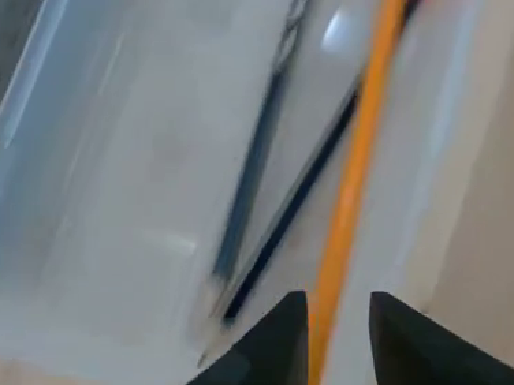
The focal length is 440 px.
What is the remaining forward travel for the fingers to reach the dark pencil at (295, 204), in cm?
Approximately 6 cm.
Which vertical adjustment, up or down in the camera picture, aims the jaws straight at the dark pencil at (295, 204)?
Up.
